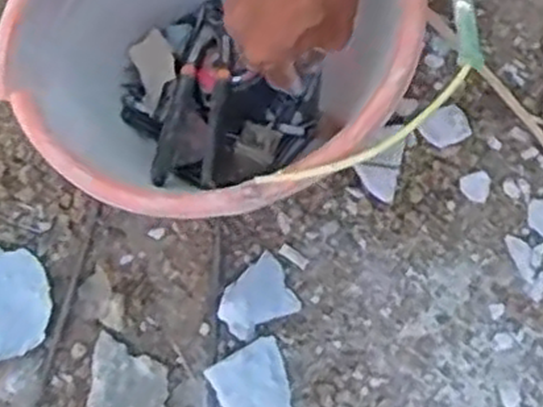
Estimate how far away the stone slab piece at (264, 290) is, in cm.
68.6
